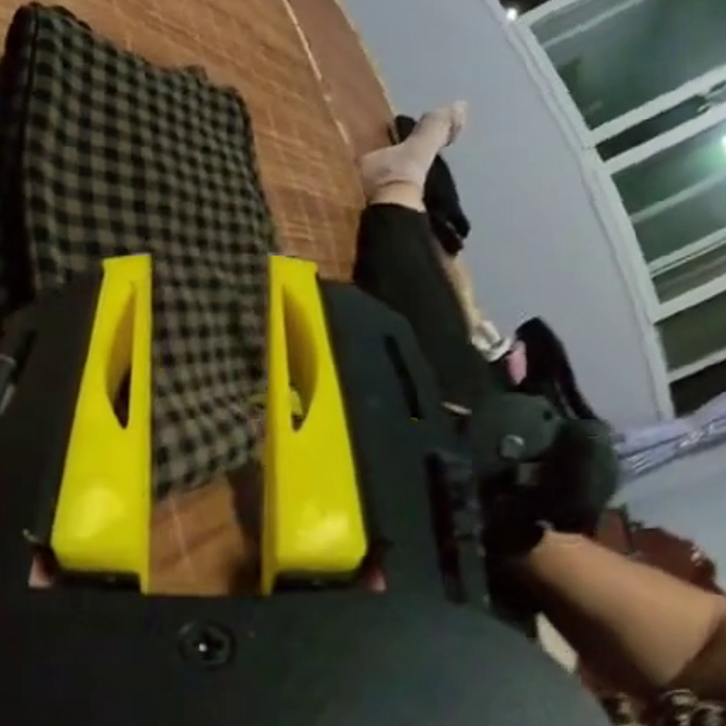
the spot at pixel 518,104 z-depth = 220 centimeters
lens-to-spot at pixel 207,433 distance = 28 centimeters
the spot at pixel 103,99 camera distance = 24 centimeters
spatial distance the spot at pixel 207,433 to the spot at pixel 518,104 = 249 centimeters
lens-to-spot at pixel 217,628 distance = 5 centimeters
range to the spot at pixel 399,225 = 77 centimeters
closer to camera (the spot at pixel 510,41 vs the spot at pixel 389,232) = the spot at pixel 389,232
